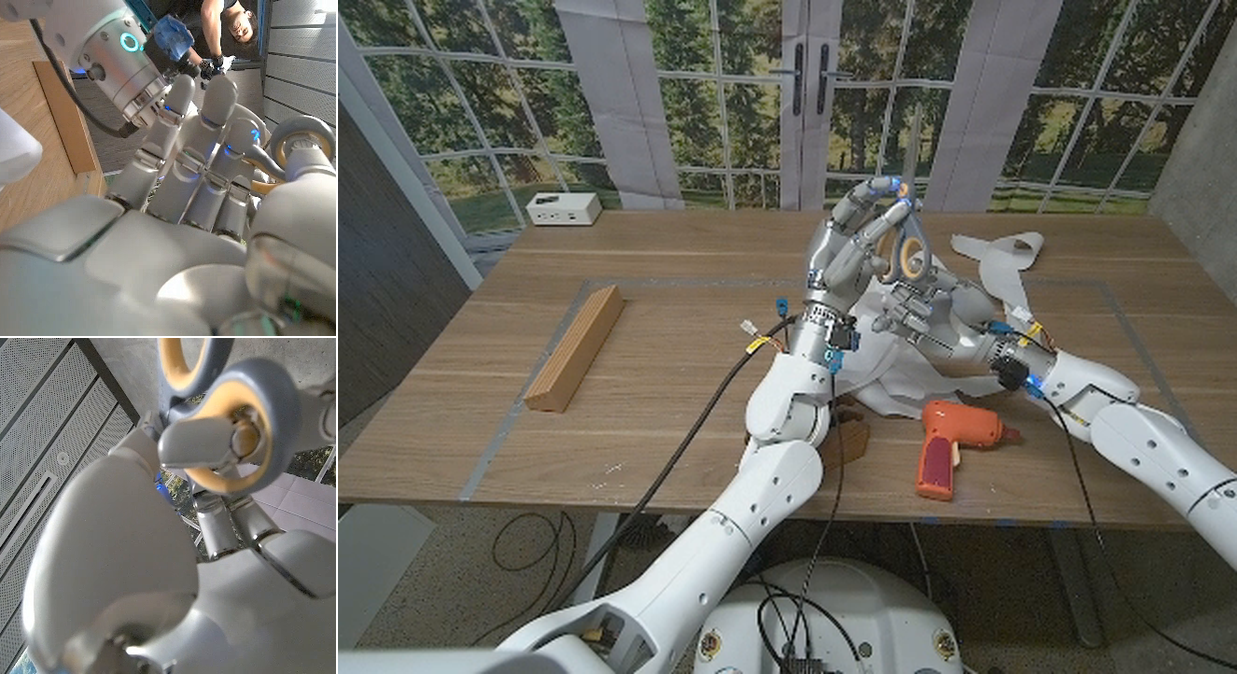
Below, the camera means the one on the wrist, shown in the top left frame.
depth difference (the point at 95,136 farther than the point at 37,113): 5ft
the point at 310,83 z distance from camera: 5ft
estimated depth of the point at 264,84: 7ft
